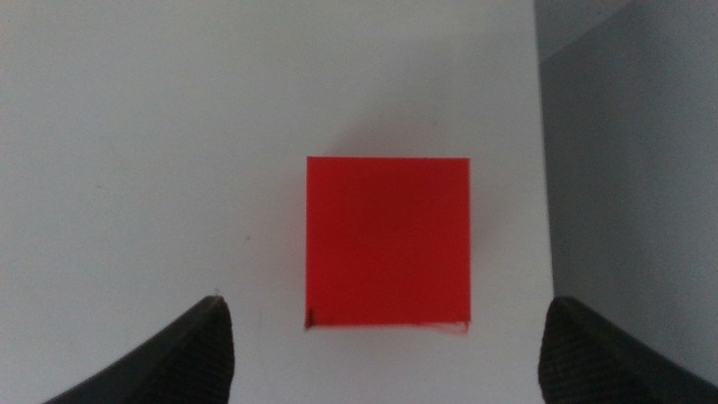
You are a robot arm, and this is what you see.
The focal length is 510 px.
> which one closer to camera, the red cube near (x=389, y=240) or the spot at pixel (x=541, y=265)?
The red cube near (x=389, y=240)
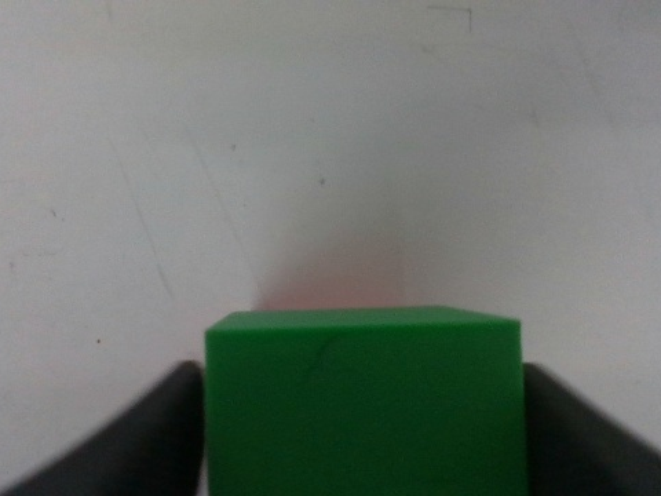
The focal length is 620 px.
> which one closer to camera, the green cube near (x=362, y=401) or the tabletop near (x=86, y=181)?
The green cube
